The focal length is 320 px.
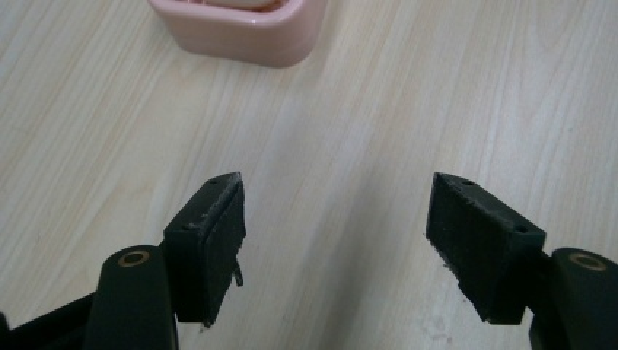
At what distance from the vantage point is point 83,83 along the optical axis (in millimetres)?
184

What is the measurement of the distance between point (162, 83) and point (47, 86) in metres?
0.072

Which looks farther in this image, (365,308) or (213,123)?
(213,123)

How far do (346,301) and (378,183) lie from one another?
0.190 ft

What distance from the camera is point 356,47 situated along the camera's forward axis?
171 mm

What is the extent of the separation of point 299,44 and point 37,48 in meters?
0.164

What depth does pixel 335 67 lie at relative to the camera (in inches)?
6.68

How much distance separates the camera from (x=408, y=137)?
158 mm

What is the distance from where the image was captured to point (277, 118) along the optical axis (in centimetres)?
16.7

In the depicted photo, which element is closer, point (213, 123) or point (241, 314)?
point (241, 314)

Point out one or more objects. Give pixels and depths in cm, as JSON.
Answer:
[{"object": "dish", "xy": [241, 34], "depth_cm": 15.3}]

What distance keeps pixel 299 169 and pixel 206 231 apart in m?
0.093

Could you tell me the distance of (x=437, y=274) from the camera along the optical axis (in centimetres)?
14.5

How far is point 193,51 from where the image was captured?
0.179 meters

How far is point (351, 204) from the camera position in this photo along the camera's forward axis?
15.5cm

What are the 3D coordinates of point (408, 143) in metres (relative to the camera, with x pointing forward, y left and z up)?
(0.158, -0.050, 0.016)

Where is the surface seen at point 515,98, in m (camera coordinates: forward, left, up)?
(0.157, -0.103, 0.038)
